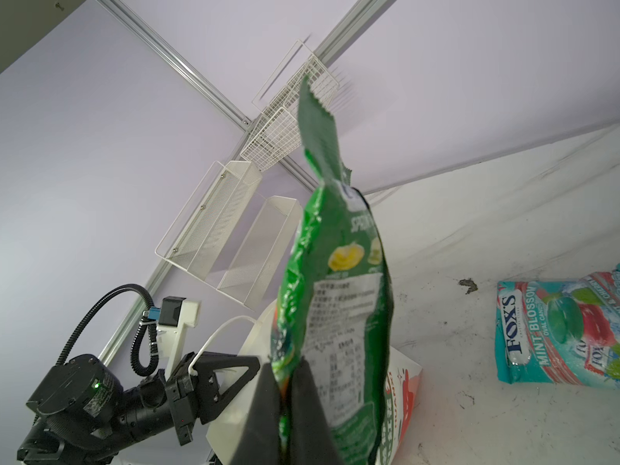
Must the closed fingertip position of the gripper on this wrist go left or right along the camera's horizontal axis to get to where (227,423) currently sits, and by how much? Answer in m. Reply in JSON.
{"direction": "left", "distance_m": 0.096}

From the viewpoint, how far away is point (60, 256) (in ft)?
1.871

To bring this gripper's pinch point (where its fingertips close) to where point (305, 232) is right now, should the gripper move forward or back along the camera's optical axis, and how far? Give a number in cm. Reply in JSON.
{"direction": "back", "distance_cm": 1.9}

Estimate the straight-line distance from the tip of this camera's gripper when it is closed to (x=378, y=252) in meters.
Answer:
0.054

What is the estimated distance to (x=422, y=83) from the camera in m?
0.542

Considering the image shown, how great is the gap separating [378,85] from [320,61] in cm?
13.7

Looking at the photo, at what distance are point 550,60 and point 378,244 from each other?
0.549m

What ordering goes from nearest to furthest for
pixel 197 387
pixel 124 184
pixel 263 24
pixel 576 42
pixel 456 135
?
1. pixel 197 387
2. pixel 576 42
3. pixel 263 24
4. pixel 456 135
5. pixel 124 184

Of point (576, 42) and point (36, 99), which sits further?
point (36, 99)

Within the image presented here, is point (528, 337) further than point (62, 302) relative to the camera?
No

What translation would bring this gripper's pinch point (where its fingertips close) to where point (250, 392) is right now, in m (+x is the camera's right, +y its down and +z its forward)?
(-0.068, 0.150, 0.248)

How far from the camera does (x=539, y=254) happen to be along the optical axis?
436 mm

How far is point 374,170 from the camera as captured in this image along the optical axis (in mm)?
813

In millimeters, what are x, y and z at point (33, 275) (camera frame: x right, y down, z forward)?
(-642, 94, 541)

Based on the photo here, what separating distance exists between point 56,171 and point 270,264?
577mm

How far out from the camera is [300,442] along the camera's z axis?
6.2cm

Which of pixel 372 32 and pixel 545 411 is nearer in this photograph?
pixel 545 411

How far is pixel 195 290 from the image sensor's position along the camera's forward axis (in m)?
0.737

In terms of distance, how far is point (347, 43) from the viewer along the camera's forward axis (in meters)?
0.506

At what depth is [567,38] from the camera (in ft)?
1.348

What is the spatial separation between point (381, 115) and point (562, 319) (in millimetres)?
485

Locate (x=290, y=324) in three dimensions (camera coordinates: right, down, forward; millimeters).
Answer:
(-6, 25, 76)

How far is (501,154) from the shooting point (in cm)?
59.3

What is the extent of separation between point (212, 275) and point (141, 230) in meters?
0.228

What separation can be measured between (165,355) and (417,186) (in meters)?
0.662

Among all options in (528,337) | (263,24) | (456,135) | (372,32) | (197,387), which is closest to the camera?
(197,387)

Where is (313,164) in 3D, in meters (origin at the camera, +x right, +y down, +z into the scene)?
(0.001, -0.019, 0.079)
